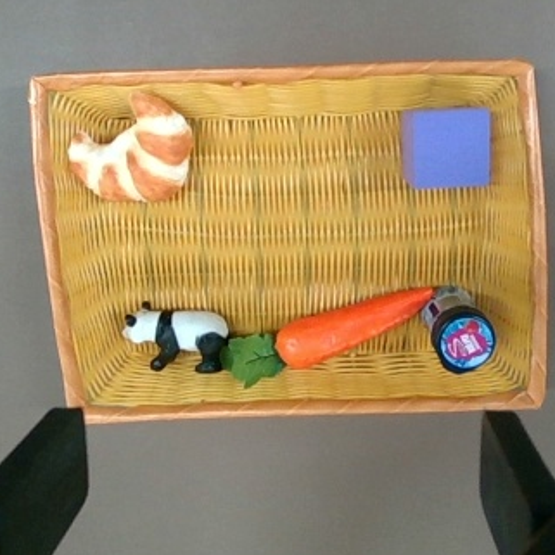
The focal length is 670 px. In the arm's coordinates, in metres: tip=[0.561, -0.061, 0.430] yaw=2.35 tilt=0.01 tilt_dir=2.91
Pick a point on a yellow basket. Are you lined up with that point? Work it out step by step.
Yellow basket: at (294, 220)
Spot straight below the gripper: (309, 229)
Offset right in the picture ≈ -0.013 m
Offset up in the picture ≈ 0.008 m
Picture right, in the arm's axes = (cos(yaw), sin(yaw)) = (cos(2.35), sin(2.35)) = (-0.703, 0.711)
Picture up, in the arm's axes = (-sin(yaw), cos(yaw)) = (-0.711, -0.703)
Move = offset right × picture right + offset up × picture up = -0.013 × (-0.703, 0.711) + 0.008 × (-0.711, -0.703) = (0.003, -0.015) m
Target = tip + move = (0.561, -0.061) + (0.003, -0.015) = (0.564, -0.076) m
Length of the move = √(0.003² + (-0.015)²) = 0.015 m
Lined up (within 0.02 m)? 0.015 < 0.02, so yes
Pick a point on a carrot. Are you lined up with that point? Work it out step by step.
Carrot: at (313, 338)
Spot straight below the gripper: (309, 229)
Offset right in the picture ≈ 0.002 m
Offset up in the picture ≈ -0.089 m
Picture right, in the arm's axes = (cos(yaw), sin(yaw)) = (cos(2.35), sin(2.35)) = (-0.703, 0.711)
Picture up, in the arm's axes = (-sin(yaw), cos(yaw)) = (-0.711, -0.703)
Move = offset right × picture right + offset up × picture up = 0.002 × (-0.703, 0.711) + (-0.089) × (-0.711, -0.703) = (0.062, 0.064) m
Target = tip + move = (0.561, -0.061) + (0.062, 0.064) = (0.623, 0.003) m
Length of the move = √(0.062² + 0.064²) = 0.089 m
Lined up (within 0.02 m)? 0.089 ≥ 0.02, so no
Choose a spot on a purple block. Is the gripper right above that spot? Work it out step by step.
Purple block: at (445, 142)
Spot straight below the gripper: (309, 229)
Offset right in the picture ≈ 0.109 m
Offset up in the picture ≈ 0.074 m
Picture right, in the arm's axes = (cos(yaw), sin(yaw)) = (cos(2.35), sin(2.35)) = (-0.703, 0.711)
Picture up, in the arm's axes = (-sin(yaw), cos(yaw)) = (-0.711, -0.703)
Move = offset right × picture right + offset up × picture up = 0.109 × (-0.703, 0.711) + 0.074 × (-0.711, -0.703) = (-0.129, 0.025) m
Target = tip + move = (0.561, -0.061) + (-0.129, 0.025) = (0.432, -0.036) m
Length of the move = √((-0.129)² + 0.025²) = 0.131 m
Lined up (within 0.02 m)? 0.131 ≥ 0.02, so no
